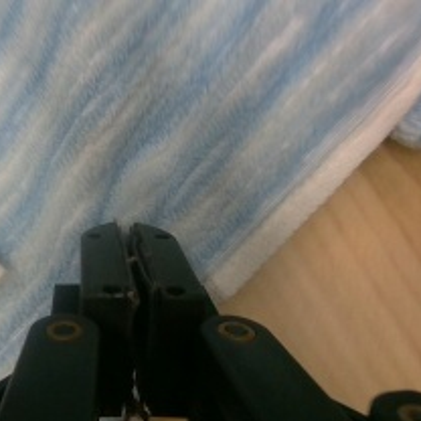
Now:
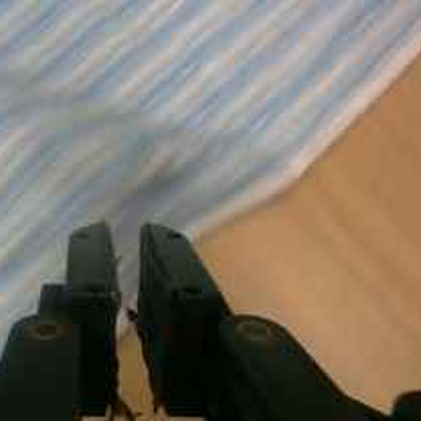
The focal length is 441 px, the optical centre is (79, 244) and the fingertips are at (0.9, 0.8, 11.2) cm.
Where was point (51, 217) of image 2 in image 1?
[59, 223]
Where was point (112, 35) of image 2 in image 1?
out of view
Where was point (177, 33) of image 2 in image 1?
out of view
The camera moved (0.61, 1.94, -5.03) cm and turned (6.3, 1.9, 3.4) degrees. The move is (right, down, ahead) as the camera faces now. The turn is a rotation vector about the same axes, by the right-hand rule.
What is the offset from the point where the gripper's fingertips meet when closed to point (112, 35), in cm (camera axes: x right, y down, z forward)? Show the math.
Same point in image 1: out of view, so can't triangulate
Depth: about 18.3 cm
Right of the camera = (x - centre x) * depth / focal length = (112 - 79) * 18.3 / 441 = 1.4 cm
Down from the camera = (y - centre y) * depth / focal length = (35 - 244) * 18.3 / 441 = -8.7 cm
From the fingertips = (right, down, depth) - fingertips = (1.4, -8.7, 18.3) - (0.9, 0.8, 11.2) = (0.5, -9.5, 7.1) cm
Between the fingers? no
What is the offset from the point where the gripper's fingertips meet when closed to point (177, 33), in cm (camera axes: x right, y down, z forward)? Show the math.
Same point in image 1: out of view, so can't triangulate
Depth: about 18.7 cm
Right of the camera = (x - centre x) * depth / focal length = (177 - 79) * 18.7 / 441 = 4.2 cm
Down from the camera = (y - centre y) * depth / focal length = (33 - 244) * 18.7 / 441 = -8.9 cm
From the fingertips = (right, down, depth) - fingertips = (4.2, -8.9, 18.7) - (0.9, 0.8, 11.2) = (3.3, -9.7, 7.5) cm
Between the fingers? no
